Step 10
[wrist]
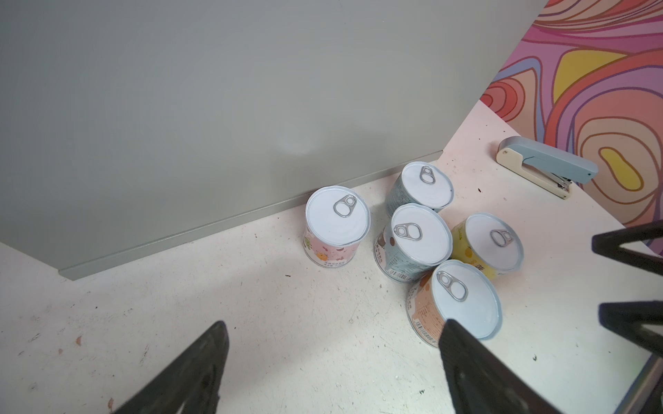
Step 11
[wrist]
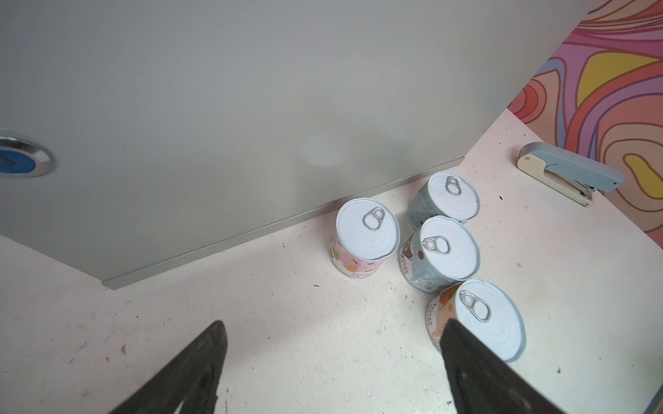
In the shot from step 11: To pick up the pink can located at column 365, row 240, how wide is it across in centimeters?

7.2 centimeters

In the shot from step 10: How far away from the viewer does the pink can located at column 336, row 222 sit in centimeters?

25.7 centimeters, roughly.

